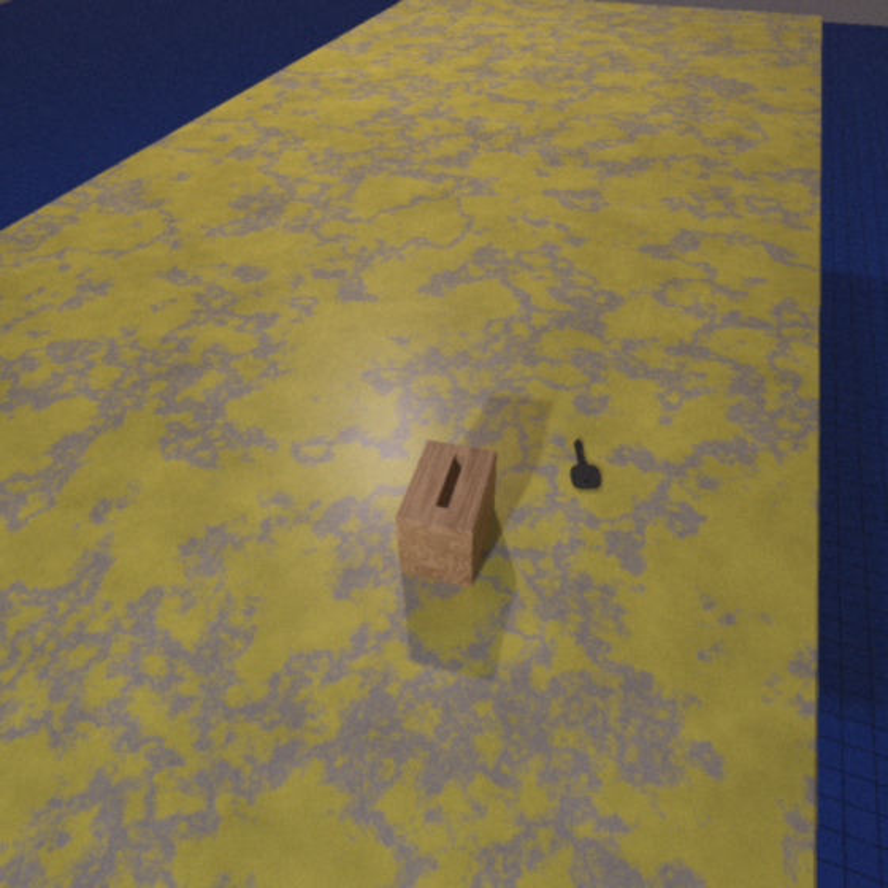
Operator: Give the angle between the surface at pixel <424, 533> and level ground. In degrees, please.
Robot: 90
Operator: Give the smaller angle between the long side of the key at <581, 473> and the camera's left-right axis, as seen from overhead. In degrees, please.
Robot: 89
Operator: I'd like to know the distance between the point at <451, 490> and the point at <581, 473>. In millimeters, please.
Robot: 112
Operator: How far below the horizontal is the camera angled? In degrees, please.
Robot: 44
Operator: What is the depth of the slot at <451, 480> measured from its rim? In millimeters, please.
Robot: 12
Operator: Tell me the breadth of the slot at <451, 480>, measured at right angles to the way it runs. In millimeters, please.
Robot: 8
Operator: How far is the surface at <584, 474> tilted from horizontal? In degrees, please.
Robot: 1
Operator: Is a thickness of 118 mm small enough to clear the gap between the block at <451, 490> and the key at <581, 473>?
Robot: No
